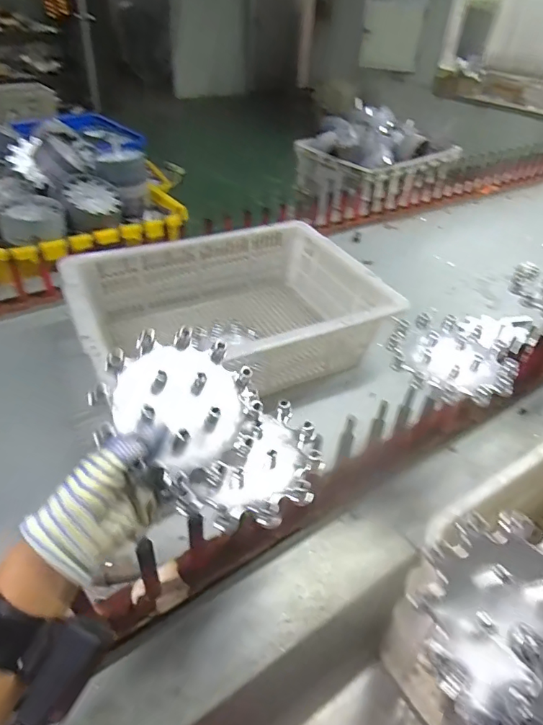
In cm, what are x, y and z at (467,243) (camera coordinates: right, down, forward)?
(52.7, -31.8, 124.3)

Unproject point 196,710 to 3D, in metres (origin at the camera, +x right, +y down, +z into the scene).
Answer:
(-0.070, 0.326, 0.434)

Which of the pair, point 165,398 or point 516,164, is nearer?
point 165,398

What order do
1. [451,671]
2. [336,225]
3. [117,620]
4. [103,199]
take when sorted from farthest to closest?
[103,199] > [336,225] > [117,620] > [451,671]

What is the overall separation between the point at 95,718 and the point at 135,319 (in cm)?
64.1

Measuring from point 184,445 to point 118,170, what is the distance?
119.4 cm

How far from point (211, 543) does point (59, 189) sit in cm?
127.8

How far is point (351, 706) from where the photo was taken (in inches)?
23.56

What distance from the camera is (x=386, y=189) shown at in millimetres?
1273

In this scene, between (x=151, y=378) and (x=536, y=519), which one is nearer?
(x=151, y=378)

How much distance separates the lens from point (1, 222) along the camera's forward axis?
1.220m

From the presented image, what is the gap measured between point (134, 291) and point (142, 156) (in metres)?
0.695

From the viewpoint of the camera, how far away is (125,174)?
1.347m

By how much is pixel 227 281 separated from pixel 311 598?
641 mm

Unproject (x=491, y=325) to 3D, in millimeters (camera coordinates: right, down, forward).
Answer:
(428, -72, 901)

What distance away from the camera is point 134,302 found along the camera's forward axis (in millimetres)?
900

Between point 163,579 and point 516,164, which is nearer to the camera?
point 163,579

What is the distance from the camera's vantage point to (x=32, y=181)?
55.12 inches

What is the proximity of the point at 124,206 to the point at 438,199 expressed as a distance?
3.060 feet

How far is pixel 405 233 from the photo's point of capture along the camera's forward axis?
1.277 metres

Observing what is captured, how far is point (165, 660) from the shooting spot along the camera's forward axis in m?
0.465

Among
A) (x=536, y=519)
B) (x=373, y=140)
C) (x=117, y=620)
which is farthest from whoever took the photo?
(x=373, y=140)

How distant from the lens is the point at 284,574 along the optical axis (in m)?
0.534
